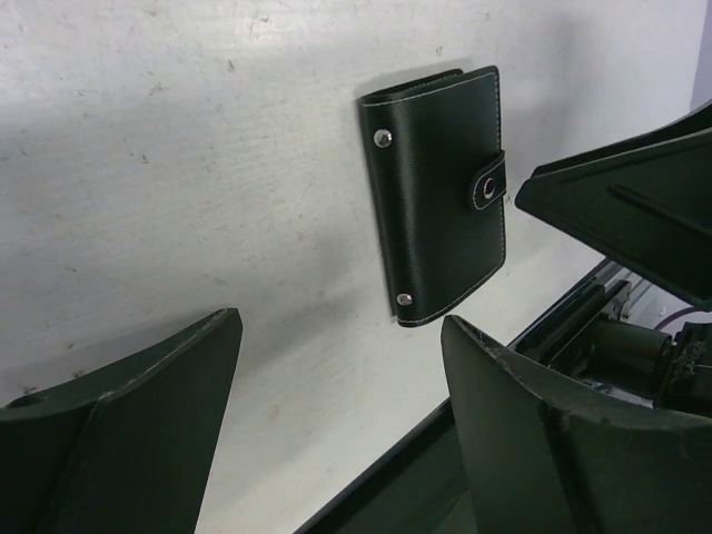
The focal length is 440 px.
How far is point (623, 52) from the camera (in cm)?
34.3
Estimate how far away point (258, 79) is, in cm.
14.2
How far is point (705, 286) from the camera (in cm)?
16.0
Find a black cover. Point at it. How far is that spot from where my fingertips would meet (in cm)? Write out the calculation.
Where the fingertips would meet: at (338, 322), depth ≈ 14.9 cm
Black cover: at (438, 184), depth ≈ 18.8 cm
Ahead = object depth - fingertip depth = 18.8 - 14.9 = 3.9 cm
Right of the fingertips ≈ 4.2 cm
Down from the fingertips ≈ -5.5 cm
Total distance = √(ahead² + right² + down²) = √(3.9² + 4.2² + (-5.5)²) = 7.9 cm
